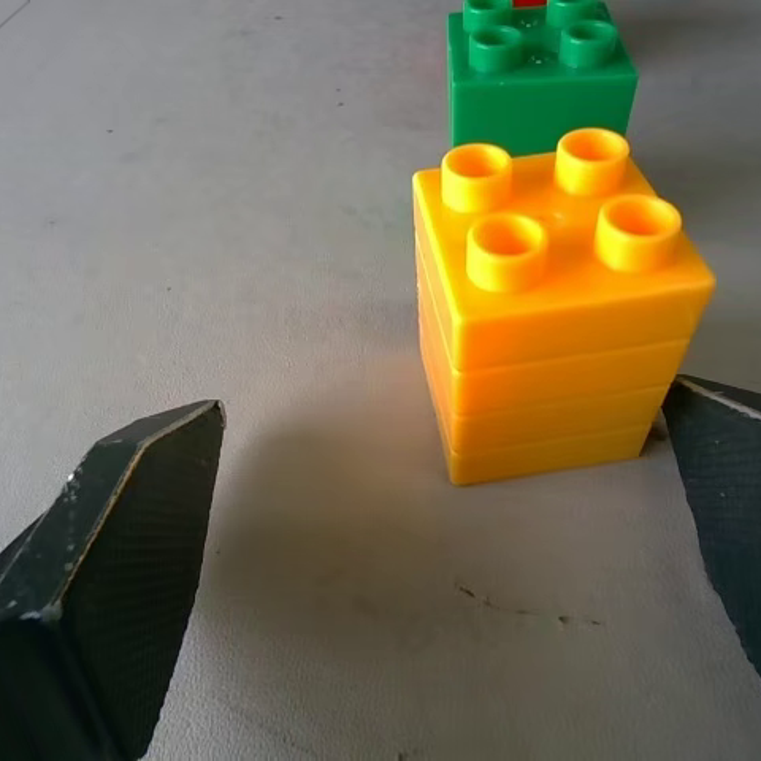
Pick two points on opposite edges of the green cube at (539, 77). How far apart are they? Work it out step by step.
Physical size: about 3.3 cm
Endpoints: (447, 77), (636, 77)
Size in the image = 636 - 447 = 189 px
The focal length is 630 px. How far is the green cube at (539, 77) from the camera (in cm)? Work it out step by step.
Depth = focal length * physical size / size in the image = 630 * 3.3 / 189 = 11.0 cm
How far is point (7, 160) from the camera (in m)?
0.171
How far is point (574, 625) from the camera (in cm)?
8.6
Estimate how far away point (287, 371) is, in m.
0.116
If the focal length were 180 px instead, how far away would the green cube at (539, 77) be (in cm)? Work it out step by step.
Depth = focal length * physical size / size in the image = 180 * 3.3 / 189 = 3.1 cm
